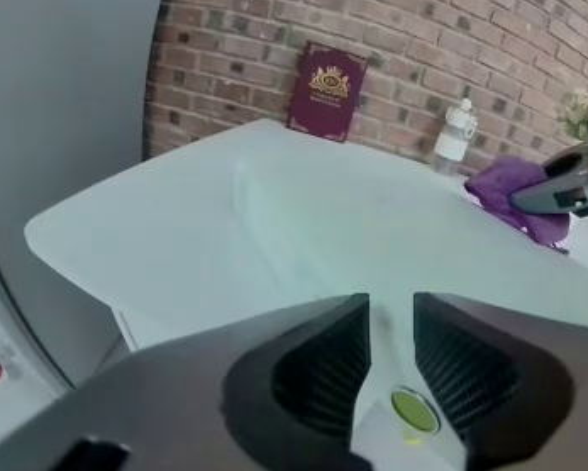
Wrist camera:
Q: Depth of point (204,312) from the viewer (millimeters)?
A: 189 millimeters.
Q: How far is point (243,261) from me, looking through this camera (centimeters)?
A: 23.6 centimeters.
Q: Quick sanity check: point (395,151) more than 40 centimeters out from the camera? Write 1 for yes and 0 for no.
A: 1
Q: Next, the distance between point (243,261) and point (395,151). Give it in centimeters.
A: 56.6 centimeters.
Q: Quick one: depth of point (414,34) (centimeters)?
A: 45.3 centimeters.
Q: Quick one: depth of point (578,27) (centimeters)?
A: 25.8 centimeters.
